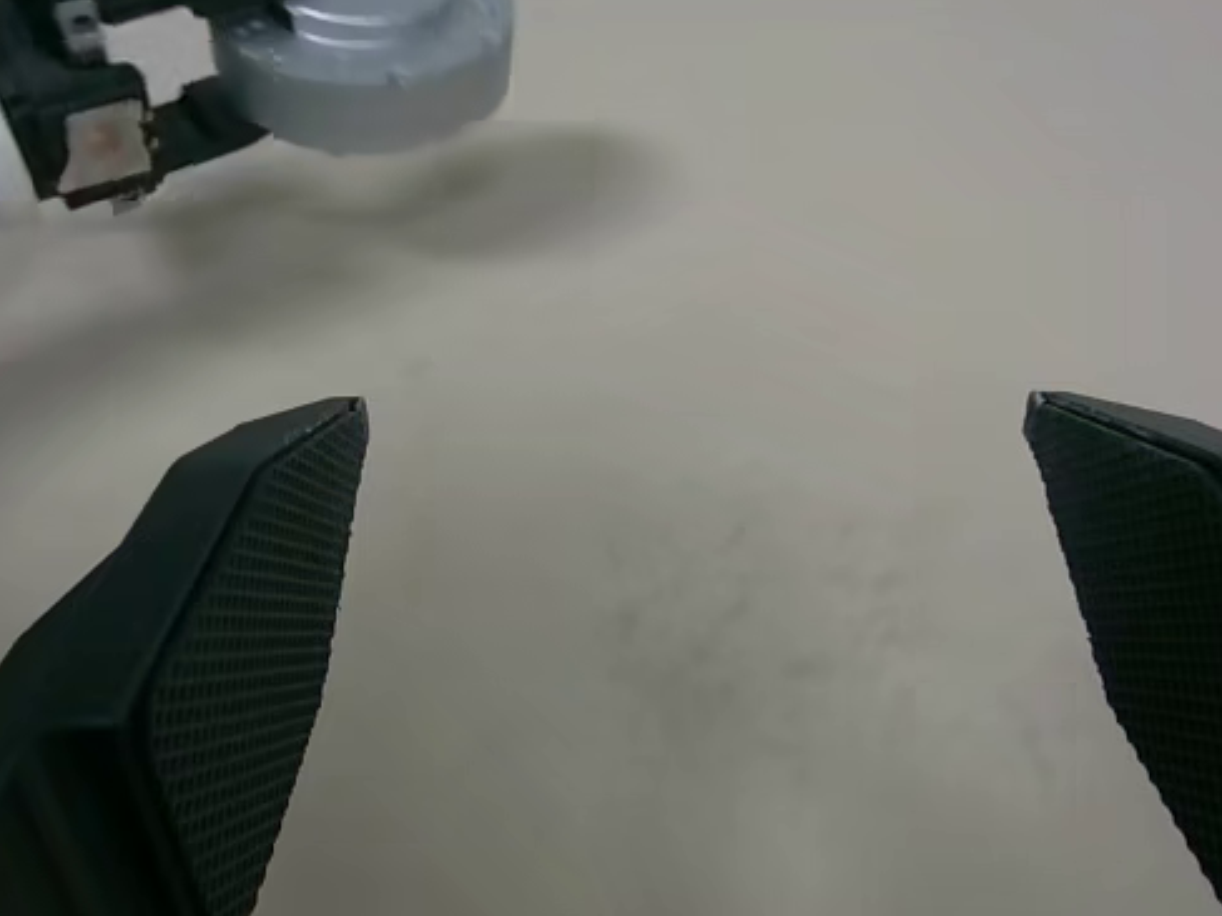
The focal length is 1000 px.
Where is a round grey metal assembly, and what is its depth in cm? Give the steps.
Pixel: (365, 36)
Endpoints: (214, 37), (510, 37)
Size in pixels = 510 - 214 = 296 px
Physical size ≈ 8.2 cm
Distance = focal length × physical size / size in pixels = 1000 × 8.2 / 296 = 27.7 cm
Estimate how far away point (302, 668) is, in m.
0.082
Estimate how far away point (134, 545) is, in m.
0.069
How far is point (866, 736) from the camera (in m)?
0.186
